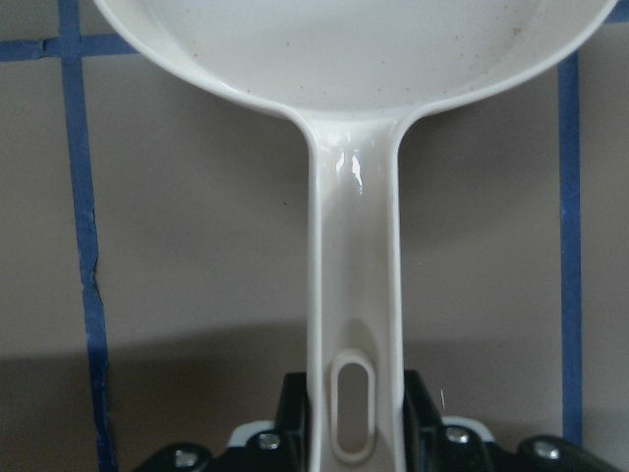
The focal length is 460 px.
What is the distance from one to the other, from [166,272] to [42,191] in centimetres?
7.3

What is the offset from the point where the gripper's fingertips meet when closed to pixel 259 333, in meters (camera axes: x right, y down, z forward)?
(-0.040, -0.009, 0.069)

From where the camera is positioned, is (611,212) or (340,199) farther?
(611,212)

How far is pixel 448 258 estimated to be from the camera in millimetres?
226

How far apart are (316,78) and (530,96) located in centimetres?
10.5

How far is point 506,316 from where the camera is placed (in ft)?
0.748

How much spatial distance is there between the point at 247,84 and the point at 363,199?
0.087 metres

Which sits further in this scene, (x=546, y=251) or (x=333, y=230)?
(x=546, y=251)

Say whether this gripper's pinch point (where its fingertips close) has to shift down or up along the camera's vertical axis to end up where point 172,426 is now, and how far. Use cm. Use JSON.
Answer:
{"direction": "down", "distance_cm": 3.9}

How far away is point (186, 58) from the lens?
0.201m

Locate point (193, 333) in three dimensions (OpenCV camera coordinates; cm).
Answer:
(-6.2, 4.9, 22.9)

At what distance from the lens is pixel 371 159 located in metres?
0.158

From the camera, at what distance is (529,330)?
22.8 centimetres

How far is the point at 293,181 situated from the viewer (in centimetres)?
22.4

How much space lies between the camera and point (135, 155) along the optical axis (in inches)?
8.79

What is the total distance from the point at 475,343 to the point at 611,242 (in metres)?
0.084

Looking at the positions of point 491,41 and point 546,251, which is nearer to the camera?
point 491,41

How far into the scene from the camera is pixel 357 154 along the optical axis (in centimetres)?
15.8

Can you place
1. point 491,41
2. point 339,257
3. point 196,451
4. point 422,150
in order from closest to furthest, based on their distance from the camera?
1. point 196,451
2. point 339,257
3. point 491,41
4. point 422,150

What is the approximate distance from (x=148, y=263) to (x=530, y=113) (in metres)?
0.201

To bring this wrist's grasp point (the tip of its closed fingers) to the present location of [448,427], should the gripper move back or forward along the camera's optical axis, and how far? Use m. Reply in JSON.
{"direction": "back", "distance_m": 0.048}

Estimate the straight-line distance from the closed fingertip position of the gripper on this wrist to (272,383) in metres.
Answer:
0.080

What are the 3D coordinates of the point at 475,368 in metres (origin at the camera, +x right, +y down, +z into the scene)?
(0.080, 0.066, 0.230)

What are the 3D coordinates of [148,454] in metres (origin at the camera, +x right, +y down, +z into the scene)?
(-0.085, 0.112, 0.233)

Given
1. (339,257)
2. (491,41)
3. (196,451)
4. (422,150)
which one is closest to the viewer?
(196,451)

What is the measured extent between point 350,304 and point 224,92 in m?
0.104

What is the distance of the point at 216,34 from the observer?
0.669 feet
